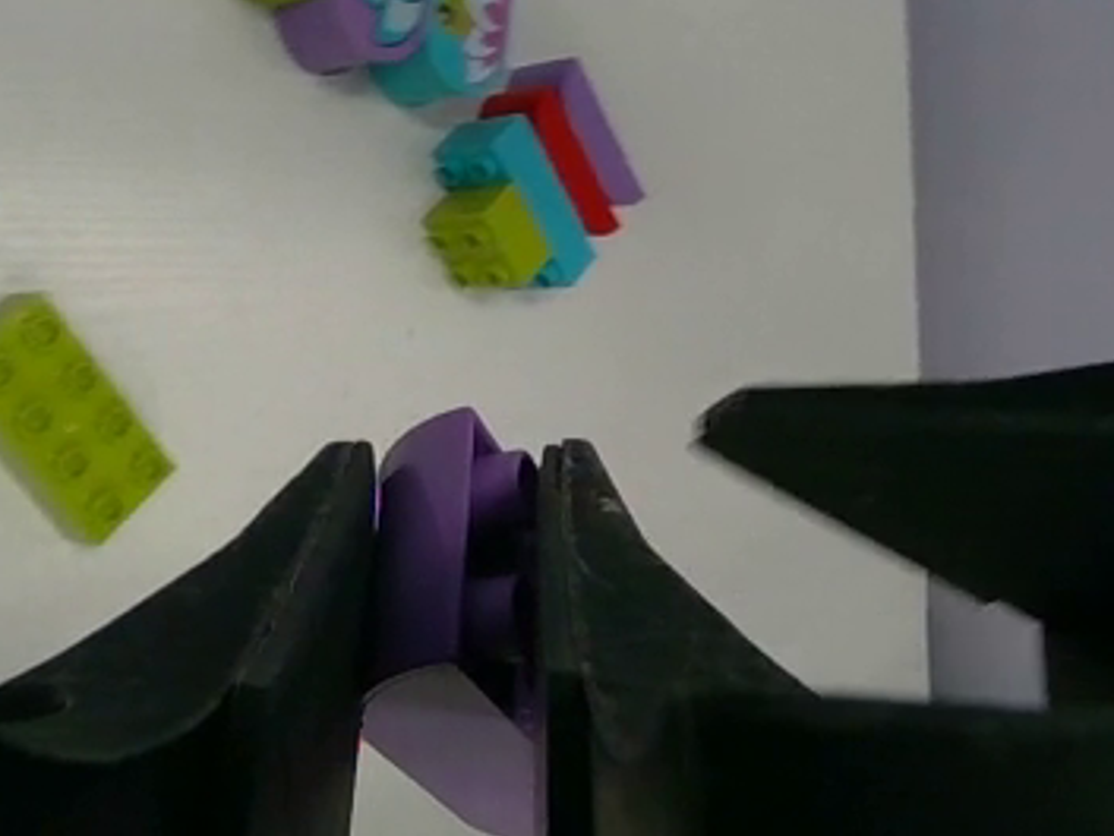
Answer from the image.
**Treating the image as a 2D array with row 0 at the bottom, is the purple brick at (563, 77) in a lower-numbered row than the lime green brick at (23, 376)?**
no

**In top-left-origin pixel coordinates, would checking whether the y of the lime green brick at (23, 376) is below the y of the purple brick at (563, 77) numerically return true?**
no

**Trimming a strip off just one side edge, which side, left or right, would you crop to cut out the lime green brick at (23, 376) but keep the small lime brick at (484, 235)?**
left

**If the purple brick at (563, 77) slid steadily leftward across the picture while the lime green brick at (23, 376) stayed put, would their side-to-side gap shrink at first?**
yes

